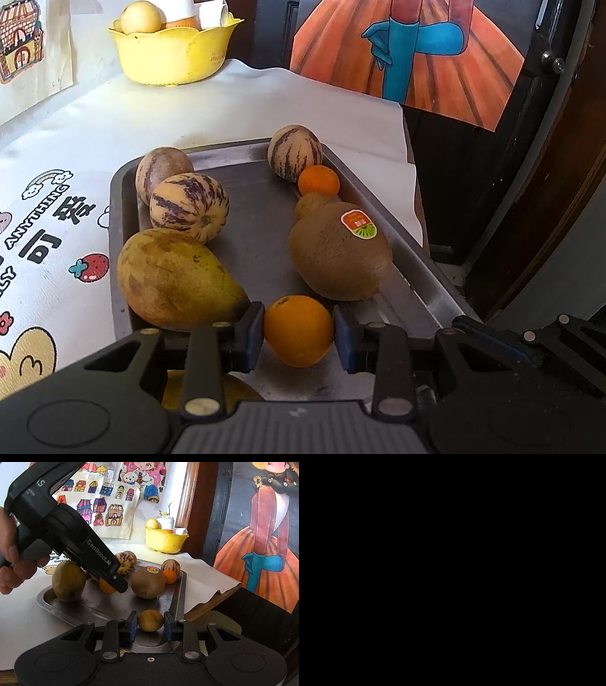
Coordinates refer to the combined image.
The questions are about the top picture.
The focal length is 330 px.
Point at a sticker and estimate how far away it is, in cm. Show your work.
Position in the image: (359, 224)
Edges: (347, 212), (373, 238)
Size in the image = √((373 - 347)² + (238 - 212)²) = 37 px
Actual size ≈ 2.1 cm
Distance = focal length · actual size / size in the image = 330 · 2.1 / 37 = 18.7 cm
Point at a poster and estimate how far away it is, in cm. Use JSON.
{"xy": [411, 35], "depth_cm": 65.5}
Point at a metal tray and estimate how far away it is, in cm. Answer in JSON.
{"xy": [251, 235], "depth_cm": 23.9}
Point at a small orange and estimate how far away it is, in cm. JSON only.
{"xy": [318, 181], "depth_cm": 25.8}
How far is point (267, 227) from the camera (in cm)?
24.6
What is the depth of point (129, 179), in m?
0.25
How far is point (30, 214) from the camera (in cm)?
21.5
